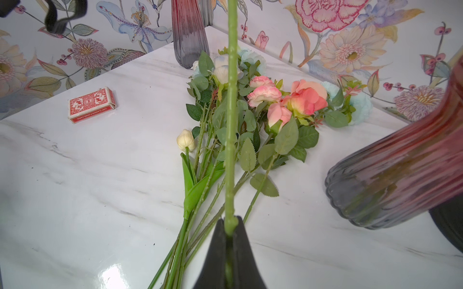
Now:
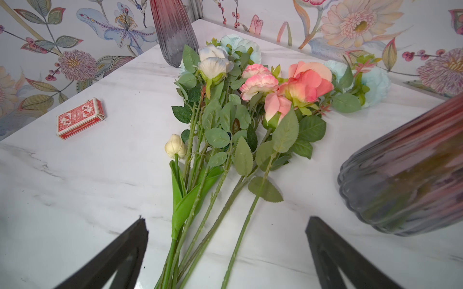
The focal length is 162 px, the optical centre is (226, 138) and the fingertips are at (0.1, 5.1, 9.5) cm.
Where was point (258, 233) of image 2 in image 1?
[257, 221]
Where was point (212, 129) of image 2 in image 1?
[222, 128]
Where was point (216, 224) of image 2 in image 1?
[220, 211]
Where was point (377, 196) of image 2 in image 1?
[355, 195]
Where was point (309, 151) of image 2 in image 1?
[303, 156]
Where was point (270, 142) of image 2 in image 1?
[272, 145]
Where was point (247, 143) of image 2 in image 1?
[252, 143]
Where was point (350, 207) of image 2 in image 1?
[333, 205]
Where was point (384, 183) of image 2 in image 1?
[360, 185]
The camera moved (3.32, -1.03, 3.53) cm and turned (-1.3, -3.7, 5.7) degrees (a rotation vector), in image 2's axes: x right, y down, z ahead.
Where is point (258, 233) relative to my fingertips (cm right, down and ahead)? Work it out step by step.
In image 1: (257, 221)
Lens distortion: small
Corrected for the turn = (257, 221) rotated by (1.3, 3.7, -5.7) degrees = (276, 214)
Parallax in y = 214 - 233 = -19 px
Pixels from centre = 214 - 138 = 76 px
Depth = (focal length * move down - pixels from centre * move ahead) / parallax = (162 * (-1.03) - 76 * 3.53) / (-19) = (-166.86 - 268.28) / (-19) = -435.14 / (-19) = 22.9 cm
Right of the camera ≈ 4.6 cm
Down from the camera ≈ 12.6 cm
From the fingertips = (right, down, depth) - fingertips = (4.6, 12.6, 22.9) - (0.1, 5.1, 9.5) = (4.5, 7.5, 13.4) cm
Would the fingertips close on that exact spot? no
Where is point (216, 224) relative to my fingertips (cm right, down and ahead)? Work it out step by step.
In image 1: (220, 211)
Lens distortion: small
Corrected for the turn = (220, 211) rotated by (1.3, 3.7, -5.7) degrees = (237, 206)
Parallax in x = 237 - 216 = 21 px
Pixels from centre = 237 - 226 = 11 px
Depth = (focal length * move right - pixels from centre * move ahead) / parallax = (162 * 3.32 - 11 * 3.53) / 21 = (537.84 - 38.83) / 21 = 499.01 / 21 = 23.8 cm
Right of the camera ≈ -1.5 cm
Down from the camera ≈ 11.8 cm
From the fingertips = (right, down, depth) - fingertips = (-1.5, 11.8, 23.8) - (0.1, 5.1, 9.5) = (-1.6, 6.7, 14.3) cm
Would the fingertips close on that exact spot? no
